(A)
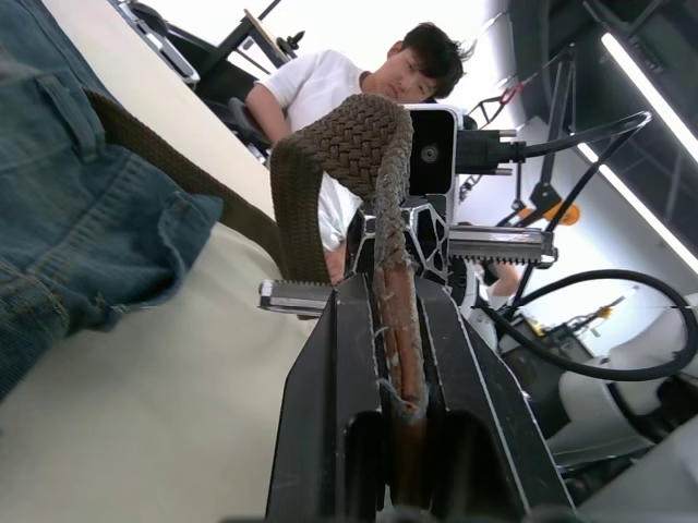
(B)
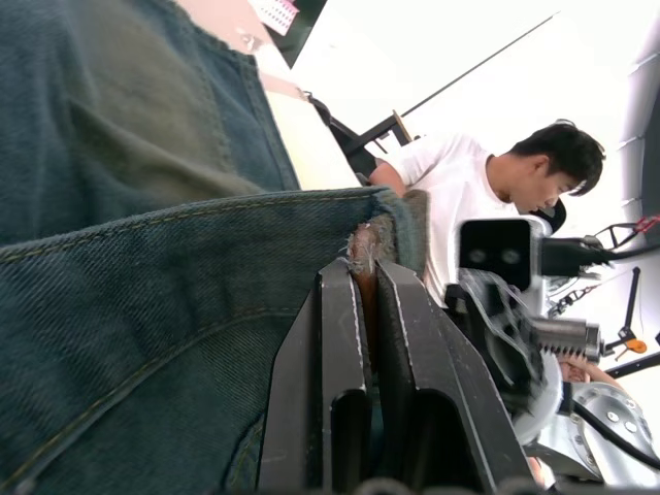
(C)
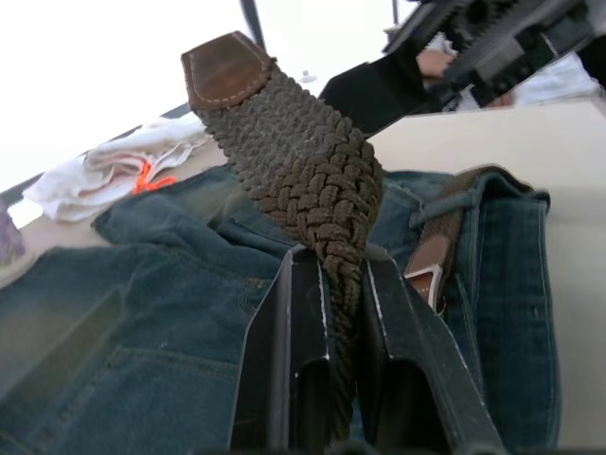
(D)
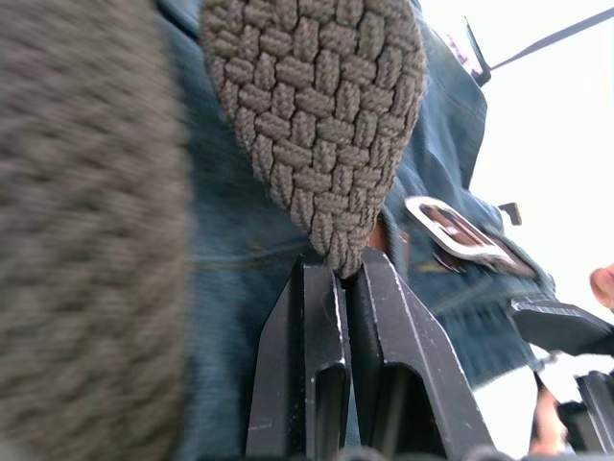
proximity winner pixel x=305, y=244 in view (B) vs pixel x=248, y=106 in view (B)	Pixel x=305, y=244 in view (B)
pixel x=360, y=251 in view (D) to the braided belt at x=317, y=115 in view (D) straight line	2.8 cm
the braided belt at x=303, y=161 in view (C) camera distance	8.7 cm
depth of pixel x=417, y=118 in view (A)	21.0 cm
